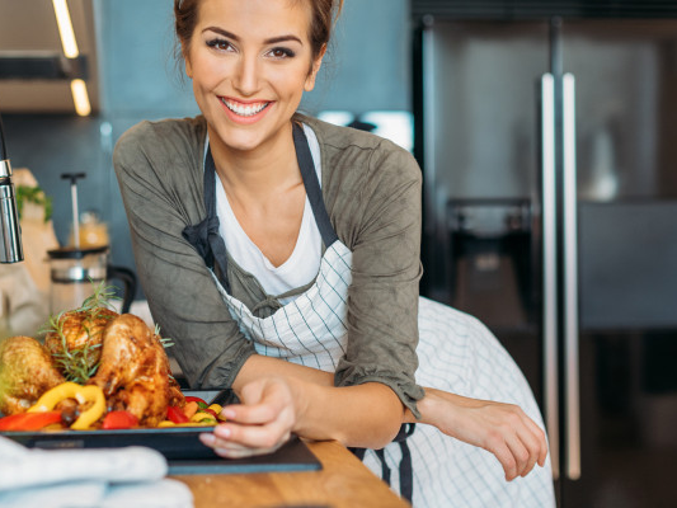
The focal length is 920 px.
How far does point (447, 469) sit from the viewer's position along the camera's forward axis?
4.90 ft

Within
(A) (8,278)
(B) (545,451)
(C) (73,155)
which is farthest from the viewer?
(C) (73,155)

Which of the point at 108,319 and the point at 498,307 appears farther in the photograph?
the point at 498,307

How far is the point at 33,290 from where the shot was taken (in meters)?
1.76

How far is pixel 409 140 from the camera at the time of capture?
3487 mm

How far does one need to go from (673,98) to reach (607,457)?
1348mm

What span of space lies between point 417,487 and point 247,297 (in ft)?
1.34

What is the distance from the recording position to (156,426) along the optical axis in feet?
2.70

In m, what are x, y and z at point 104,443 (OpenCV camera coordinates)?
(-0.19, 0.15, 0.73)

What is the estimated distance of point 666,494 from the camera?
3416 millimetres

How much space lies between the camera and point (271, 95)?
1217 mm

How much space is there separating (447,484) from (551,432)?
6.53 ft

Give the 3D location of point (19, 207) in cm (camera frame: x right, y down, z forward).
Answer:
(-65, -9, 186)

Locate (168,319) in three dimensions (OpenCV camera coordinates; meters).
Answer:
(-0.22, 0.09, 1.20)

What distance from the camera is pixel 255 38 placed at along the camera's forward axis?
1179 millimetres

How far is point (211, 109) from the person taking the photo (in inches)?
48.6

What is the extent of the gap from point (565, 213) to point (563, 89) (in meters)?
0.45

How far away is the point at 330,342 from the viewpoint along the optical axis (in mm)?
1371

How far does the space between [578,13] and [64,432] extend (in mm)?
3148

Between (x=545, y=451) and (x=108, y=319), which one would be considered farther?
(x=545, y=451)

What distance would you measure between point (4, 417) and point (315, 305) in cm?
54

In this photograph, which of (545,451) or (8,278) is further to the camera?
(8,278)

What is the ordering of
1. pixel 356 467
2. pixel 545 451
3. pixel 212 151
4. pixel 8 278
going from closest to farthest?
pixel 356 467 → pixel 545 451 → pixel 212 151 → pixel 8 278
